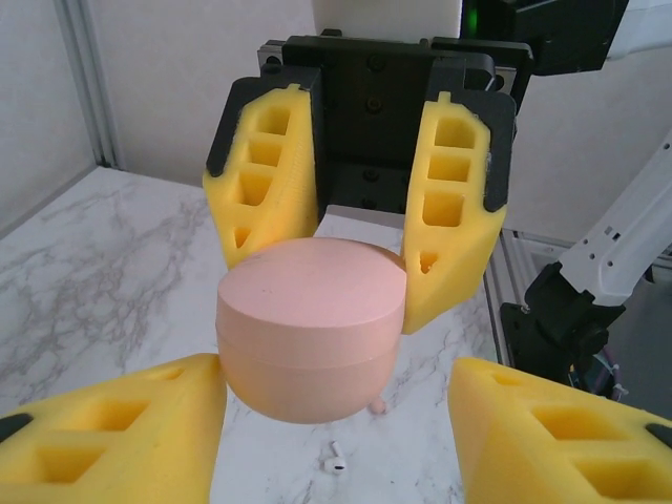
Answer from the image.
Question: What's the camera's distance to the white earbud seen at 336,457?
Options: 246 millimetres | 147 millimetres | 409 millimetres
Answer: 409 millimetres

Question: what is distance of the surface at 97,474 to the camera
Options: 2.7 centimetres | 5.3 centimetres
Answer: 5.3 centimetres

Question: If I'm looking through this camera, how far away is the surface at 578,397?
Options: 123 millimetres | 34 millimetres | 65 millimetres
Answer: 65 millimetres

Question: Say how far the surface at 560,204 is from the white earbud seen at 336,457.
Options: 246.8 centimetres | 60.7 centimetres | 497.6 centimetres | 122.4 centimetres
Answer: 60.7 centimetres

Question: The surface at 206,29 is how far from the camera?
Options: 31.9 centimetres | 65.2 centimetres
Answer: 65.2 centimetres

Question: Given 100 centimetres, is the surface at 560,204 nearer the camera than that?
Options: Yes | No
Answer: Yes

